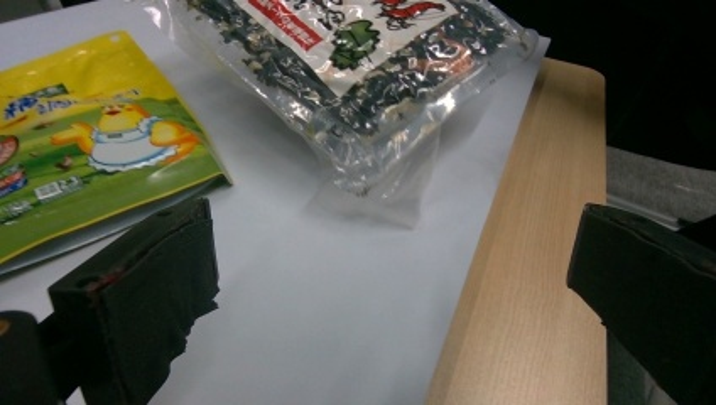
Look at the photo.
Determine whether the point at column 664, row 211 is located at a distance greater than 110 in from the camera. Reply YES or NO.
NO.

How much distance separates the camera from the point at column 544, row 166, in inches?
I'd say 11.2 in.

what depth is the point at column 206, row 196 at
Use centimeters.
21.0 cm, roughly.

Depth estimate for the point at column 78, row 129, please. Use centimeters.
It's about 20.9 cm away.

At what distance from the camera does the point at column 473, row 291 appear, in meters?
The depth is 0.199 m.

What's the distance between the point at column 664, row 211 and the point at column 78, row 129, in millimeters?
1511 mm or so.

